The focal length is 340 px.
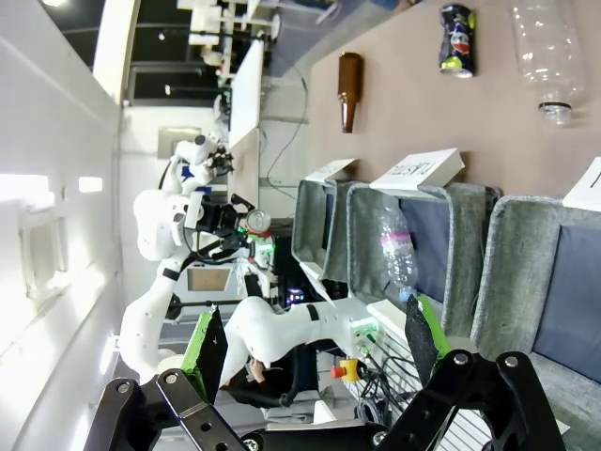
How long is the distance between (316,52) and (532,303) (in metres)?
3.601

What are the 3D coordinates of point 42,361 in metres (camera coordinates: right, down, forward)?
(-1.963, 0.987, 1.939)

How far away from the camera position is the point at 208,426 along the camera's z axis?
0.083m

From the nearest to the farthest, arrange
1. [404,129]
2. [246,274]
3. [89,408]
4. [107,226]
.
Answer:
[404,129], [246,274], [89,408], [107,226]

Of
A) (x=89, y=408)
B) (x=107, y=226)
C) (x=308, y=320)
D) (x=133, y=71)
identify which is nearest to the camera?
(x=308, y=320)

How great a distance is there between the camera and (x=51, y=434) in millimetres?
1739

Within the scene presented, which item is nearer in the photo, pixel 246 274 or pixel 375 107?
pixel 375 107

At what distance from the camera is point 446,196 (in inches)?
15.20

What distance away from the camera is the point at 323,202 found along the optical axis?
96.3 cm

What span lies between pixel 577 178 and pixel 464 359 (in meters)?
0.344

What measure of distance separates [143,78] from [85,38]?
4.294 ft

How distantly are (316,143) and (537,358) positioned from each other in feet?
2.819

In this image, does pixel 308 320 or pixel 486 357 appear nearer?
pixel 486 357

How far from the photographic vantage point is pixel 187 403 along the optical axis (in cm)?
8.7

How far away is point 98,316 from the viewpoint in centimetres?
359.9

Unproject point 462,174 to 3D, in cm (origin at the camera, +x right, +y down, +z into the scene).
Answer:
(24.7, -8.7, 47.9)

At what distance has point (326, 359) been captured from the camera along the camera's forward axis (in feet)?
7.800

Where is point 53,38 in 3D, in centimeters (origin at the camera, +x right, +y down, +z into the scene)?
(-218.9, -170.8, 210.8)

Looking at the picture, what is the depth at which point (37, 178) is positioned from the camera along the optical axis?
7.194 feet

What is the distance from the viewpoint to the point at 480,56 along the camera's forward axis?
412mm

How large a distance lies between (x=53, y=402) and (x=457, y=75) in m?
3.100

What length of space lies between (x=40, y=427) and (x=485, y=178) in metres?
2.850

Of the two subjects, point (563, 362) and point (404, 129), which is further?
point (404, 129)
